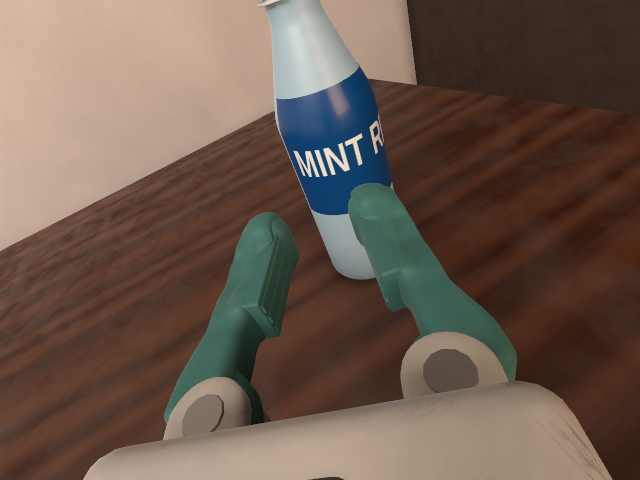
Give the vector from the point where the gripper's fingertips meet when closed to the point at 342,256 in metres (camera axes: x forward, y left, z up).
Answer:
(0.144, -0.017, -0.018)

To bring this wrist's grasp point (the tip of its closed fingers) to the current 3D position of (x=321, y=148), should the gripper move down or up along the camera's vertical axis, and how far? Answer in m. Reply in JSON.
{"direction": "up", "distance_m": 0.050}

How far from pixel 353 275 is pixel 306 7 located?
18.5 centimetres

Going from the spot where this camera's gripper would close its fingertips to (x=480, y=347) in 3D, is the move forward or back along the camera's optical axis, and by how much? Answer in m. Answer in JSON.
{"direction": "back", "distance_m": 0.060}

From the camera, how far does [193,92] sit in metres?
0.72

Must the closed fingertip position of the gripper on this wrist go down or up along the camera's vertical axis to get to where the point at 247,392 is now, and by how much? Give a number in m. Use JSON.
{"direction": "down", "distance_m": 0.040}

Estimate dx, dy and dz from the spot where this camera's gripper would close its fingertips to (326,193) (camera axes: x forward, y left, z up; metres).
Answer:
(0.103, -0.004, 0.026)

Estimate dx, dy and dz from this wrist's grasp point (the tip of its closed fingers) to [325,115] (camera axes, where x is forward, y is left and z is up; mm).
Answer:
(70, -2, 65)

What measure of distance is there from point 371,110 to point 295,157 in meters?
0.06

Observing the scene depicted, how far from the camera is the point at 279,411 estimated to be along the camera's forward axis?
0.22m

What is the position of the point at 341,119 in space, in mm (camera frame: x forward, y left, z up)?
(194, -12, 69)

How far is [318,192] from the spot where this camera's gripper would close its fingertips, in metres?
0.11

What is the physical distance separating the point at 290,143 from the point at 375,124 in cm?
5.5

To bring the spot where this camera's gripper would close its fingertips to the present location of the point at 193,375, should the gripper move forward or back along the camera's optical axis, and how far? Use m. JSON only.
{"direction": "back", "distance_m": 0.042}

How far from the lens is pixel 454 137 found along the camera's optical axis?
409 millimetres

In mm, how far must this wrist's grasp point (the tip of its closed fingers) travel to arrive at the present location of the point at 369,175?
110

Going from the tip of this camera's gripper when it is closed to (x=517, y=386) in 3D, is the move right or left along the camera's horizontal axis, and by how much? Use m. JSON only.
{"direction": "right", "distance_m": 0.025}

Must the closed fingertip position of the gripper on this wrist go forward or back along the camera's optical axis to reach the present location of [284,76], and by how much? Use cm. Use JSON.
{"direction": "forward", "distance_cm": 6.9}

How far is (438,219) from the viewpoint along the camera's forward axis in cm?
31.0

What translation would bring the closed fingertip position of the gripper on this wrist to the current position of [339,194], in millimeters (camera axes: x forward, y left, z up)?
(102, -12, 25)
